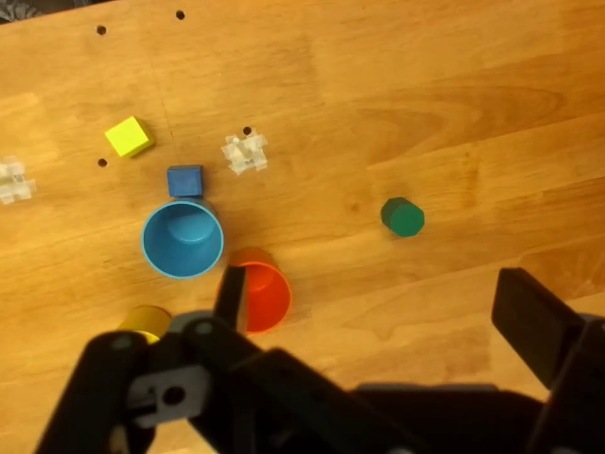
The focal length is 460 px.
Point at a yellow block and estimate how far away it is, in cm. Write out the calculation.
Pixel: (129, 137)
Edge pixels: (113, 148), (146, 127)
Size in the image = sqrt((146 - 113)**2 + (148 - 127)**2) = 39 px
Actual size ~ 3.9 cm
Depth = focal length * actual size / size in the image = 460 * 3.9 / 39 = 46.0 cm
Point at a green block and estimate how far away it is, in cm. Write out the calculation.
Pixel: (404, 218)
Edge pixels: (385, 202), (419, 232)
Size in the image = sqrt((419 - 385)**2 + (232 - 202)**2) = 45 px
Actual size ~ 5.0 cm
Depth = focal length * actual size / size in the image = 460 * 5.0 / 45 = 51.1 cm
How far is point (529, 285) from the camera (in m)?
0.141
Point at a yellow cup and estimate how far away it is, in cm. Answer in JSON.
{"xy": [145, 321], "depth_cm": 49.5}
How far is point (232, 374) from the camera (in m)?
0.095
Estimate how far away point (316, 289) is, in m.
0.560
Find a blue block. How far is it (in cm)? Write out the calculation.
Pixel: (186, 181)
Edge pixels: (168, 182), (203, 181)
Size in the image = sqrt((203 - 168)**2 + (182 - 181)**2) = 35 px
Actual size ~ 3.7 cm
Depth = focal length * actual size / size in the image = 460 * 3.7 / 35 = 48.6 cm
